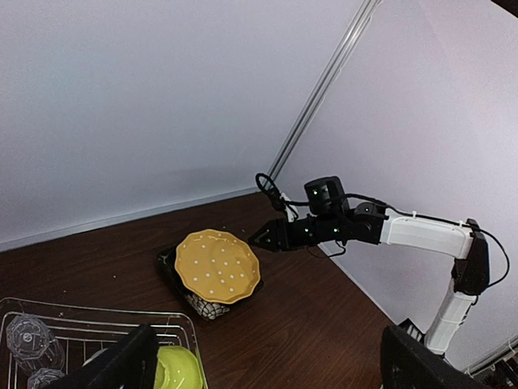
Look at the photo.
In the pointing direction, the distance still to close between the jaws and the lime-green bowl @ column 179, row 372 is 126 mm.
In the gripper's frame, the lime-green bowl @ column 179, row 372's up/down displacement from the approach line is 257 mm down.
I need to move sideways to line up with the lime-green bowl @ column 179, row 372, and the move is 122 mm to the left.
